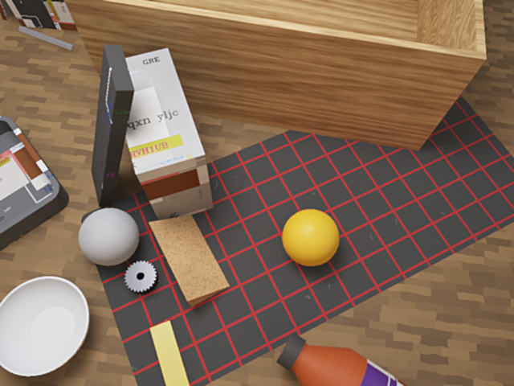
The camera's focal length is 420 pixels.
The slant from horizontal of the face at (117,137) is 90°.
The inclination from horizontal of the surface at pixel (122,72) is 21°.
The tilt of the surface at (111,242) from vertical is 54°.
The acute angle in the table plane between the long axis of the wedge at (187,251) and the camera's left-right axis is 60°.
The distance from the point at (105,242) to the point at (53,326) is 10.1 centimeters.
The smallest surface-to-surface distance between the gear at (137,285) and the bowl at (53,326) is 3.8 centimeters.
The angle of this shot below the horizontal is 65°.
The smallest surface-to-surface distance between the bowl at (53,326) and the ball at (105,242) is 2.6 centimeters.
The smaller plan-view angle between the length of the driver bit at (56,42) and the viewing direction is 71°.
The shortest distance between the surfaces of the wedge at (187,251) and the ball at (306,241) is 6.8 centimeters.
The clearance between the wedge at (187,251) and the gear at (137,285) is 1.4 centimeters.
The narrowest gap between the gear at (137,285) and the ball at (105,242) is 0.7 centimeters.
